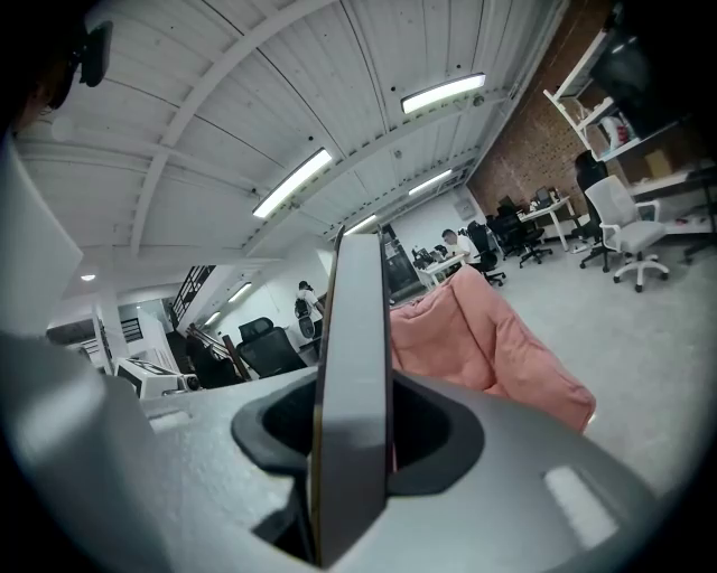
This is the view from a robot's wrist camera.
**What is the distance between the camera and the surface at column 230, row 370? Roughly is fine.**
98 centimeters.

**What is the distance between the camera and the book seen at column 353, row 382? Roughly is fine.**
8 centimeters.

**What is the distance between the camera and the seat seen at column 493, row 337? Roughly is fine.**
53 centimeters.

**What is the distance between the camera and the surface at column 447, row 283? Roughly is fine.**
78 centimeters.

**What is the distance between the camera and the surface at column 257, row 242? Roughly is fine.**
297 centimeters.

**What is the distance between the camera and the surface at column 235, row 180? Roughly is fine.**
166 centimeters.

